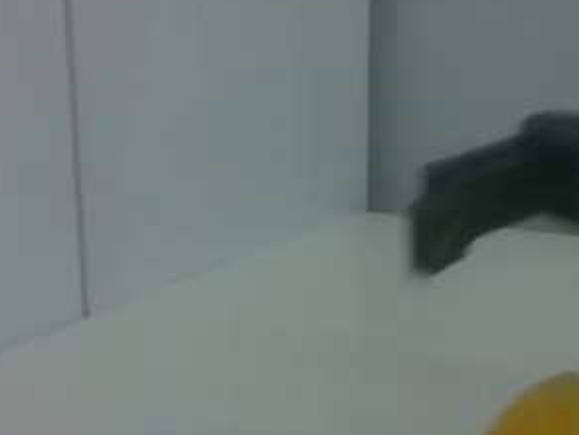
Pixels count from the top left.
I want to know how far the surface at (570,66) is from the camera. 94.3 centimetres.
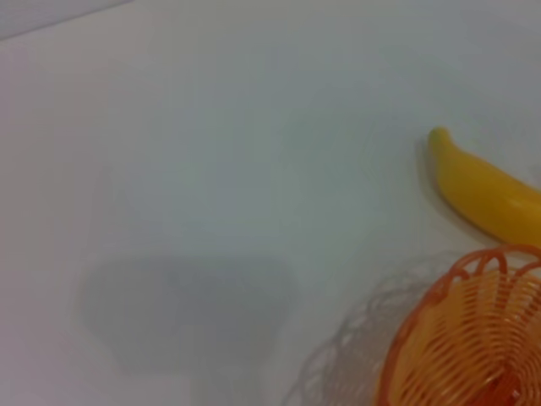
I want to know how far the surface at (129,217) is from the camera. 28.0 centimetres.
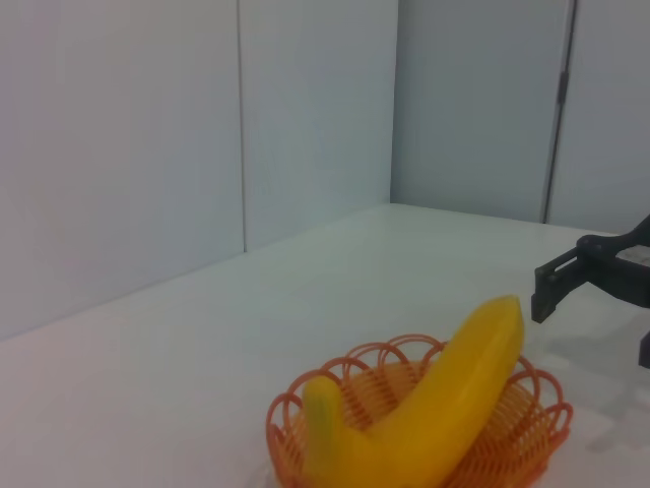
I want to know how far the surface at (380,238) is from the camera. 80.6 centimetres.
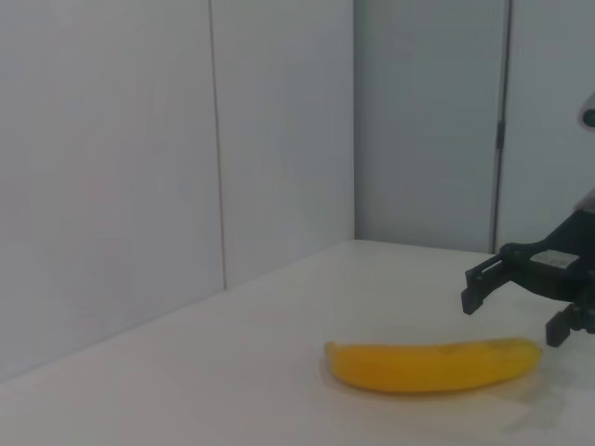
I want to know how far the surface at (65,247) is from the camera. 54.7 centimetres.
